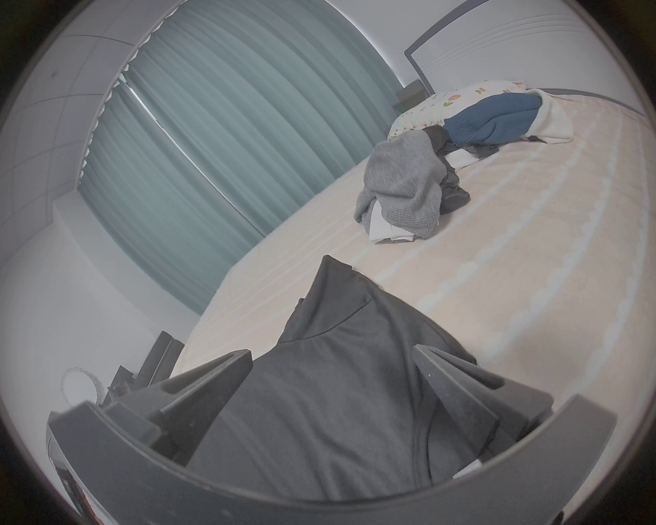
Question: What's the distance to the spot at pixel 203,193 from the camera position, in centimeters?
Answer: 127.9 centimeters

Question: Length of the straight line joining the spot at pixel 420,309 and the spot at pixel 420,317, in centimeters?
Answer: 1.7 centimeters

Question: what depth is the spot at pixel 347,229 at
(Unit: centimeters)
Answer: 43.2 centimeters

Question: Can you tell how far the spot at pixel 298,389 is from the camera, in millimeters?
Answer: 187 millimeters

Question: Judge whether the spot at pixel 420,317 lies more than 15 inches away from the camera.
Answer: no

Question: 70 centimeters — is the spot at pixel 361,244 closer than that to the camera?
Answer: yes

